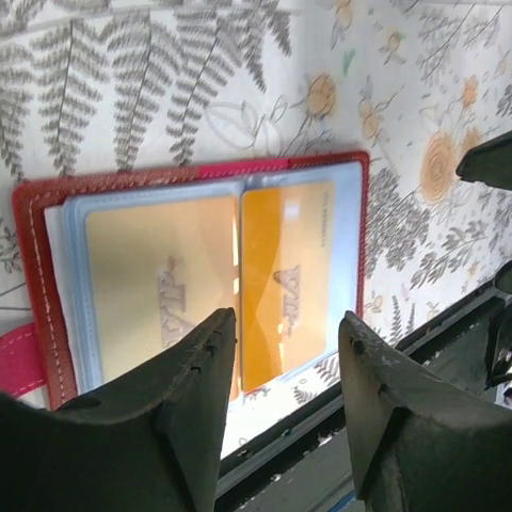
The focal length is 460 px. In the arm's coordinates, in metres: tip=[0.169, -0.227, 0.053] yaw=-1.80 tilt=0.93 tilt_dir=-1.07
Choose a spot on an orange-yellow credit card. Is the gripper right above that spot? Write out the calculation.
Orange-yellow credit card: pixel (287, 212)
Spot straight below the gripper: (217, 289)
Offset right in the image ≈ 0.035 m
Offset up in the image ≈ 0.025 m
Image right, in the arm's axes = (cos(yaw), sin(yaw)) = (cos(-1.80), sin(-1.80)) = (-0.227, -0.974)
Image up, in the arm's axes = (-sin(yaw), cos(yaw)) = (0.974, -0.227)
Move = offset right × image right + offset up × image up = 0.035 × (-0.227, -0.974) + 0.025 × (0.974, -0.227) = (0.016, -0.040) m
Target = tip + move = (0.169, -0.227) + (0.016, -0.040) = (0.185, -0.267) m
Length of the move = √(0.016² + (-0.040)²) = 0.043 m
Lined up (within 0.02 m)? 0.043 ≥ 0.02, so no
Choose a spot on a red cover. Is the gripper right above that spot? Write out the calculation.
Red cover: pixel (38, 194)
Spot straight below the gripper: (217, 289)
Offset right in the image ≈ -0.055 m
Offset up in the image ≈ 0.042 m
Image right, in the arm's axes = (cos(yaw), sin(yaw)) = (cos(-1.80), sin(-1.80)) = (-0.227, -0.974)
Image up, in the arm's axes = (-sin(yaw), cos(yaw)) = (0.974, -0.227)
Move = offset right × image right + offset up × image up = -0.055 × (-0.227, -0.974) + 0.042 × (0.974, -0.227) = (0.053, 0.044) m
Target = tip + move = (0.169, -0.227) + (0.053, 0.044) = (0.222, -0.183) m
Length of the move = √(0.053² + 0.044²) = 0.069 m
Lined up (within 0.02 m)? 0.069 ≥ 0.02, so no
